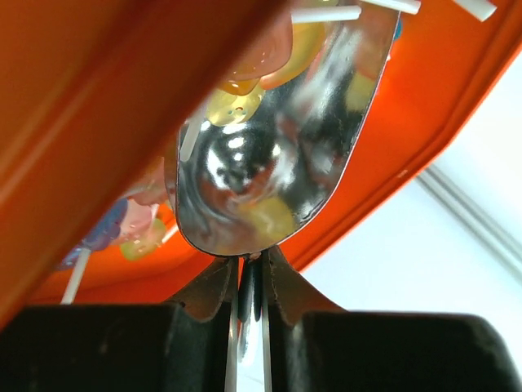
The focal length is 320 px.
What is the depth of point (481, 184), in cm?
51.9
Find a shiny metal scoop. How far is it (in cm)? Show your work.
Position in the image: (258, 177)
Edges: (266, 92), (337, 184)
Size in the image = sqrt((337 - 266)^2 + (184 - 92)^2) = 116 px
True size: about 3.9 cm
Depth = focal length * true size / size in the image = 320 * 3.9 / 116 = 10.8 cm
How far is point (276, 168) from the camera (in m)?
0.114
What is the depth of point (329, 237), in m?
0.197
